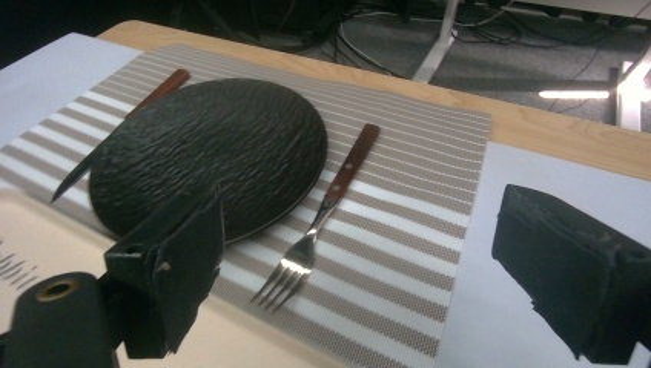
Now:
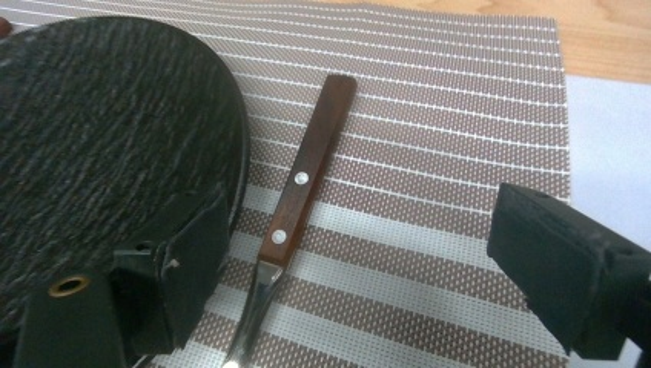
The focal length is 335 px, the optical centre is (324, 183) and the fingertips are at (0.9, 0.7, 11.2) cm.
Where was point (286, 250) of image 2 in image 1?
[338, 195]
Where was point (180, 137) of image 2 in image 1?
[289, 140]
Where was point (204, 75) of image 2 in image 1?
[305, 114]
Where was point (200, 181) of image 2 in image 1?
[301, 159]
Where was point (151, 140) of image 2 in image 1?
[273, 140]
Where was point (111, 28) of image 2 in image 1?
[255, 85]
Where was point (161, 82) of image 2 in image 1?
[280, 114]
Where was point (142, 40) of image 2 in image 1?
[271, 94]
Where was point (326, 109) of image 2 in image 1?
[364, 139]
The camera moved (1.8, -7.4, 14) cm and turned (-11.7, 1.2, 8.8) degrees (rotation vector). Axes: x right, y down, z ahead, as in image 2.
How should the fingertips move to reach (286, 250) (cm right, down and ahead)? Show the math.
Same point in image 1: (338, 195)
Lens distortion: small
Corrected for the turn = (338, 195) rotated by (11.7, -1.2, -8.8) degrees = (328, 125)
Disparity in y = 125 - 250 = -125 px
Pixels from centre = 125 - 183 = -58 px
Depth = (focal length × move down - pixels from centre × move ahead) / disparity = (335 × (-7.4) - (-58) × 14) / (-125) = (-2479 - (-812)) / (-125) = -1667 / (-125) = 13.3 cm
Right of the camera = (x - centre x) × depth / focal length = (286 - 324) × 13.3 / 335 = -1.5 cm
Down from the camera = (y - centre y) × depth / focal length = (250 - 183) × 13.3 / 335 = 2.7 cm
From the fingertips = (right, down, depth) - fingertips = (-1.5, 2.7, 13.3) - (0.9, 0.7, 11.2) = (-2.4, 2.0, 2.1) cm
If I closed now, would that point be between the fingertips? no
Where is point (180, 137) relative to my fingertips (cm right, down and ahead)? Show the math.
Same point in image 1: (289, 140)
Lens distortion: small
Corrected for the turn = (289, 140) rotated by (11.7, -1.2, -8.8) degrees = (268, 74)
Disparity in x = 268 - 180 = 88 px
Pixels from centre = 268 - 324 = -56 px
Depth = (focal length × move right - pixels from centre × move ahead) / disparity = (335 × 1.8 - (-56) × 14) / 88 = (603 - (-784)) / 88 = 1387 / 88 = 15.8 cm
Right of the camera = (x - centre x) × depth / focal length = (180 - 324) × 15.8 / 335 = -6.8 cm
Down from the camera = (y - centre y) × depth / focal length = (137 - 183) × 15.8 / 335 = -2.2 cm
From the fingertips = (right, down, depth) - fingertips = (-6.8, -2.2, 15.8) - (0.9, 0.7, 11.2) = (-7.7, -2.9, 4.6) cm
If I closed now, would that point be between the fingertips? no
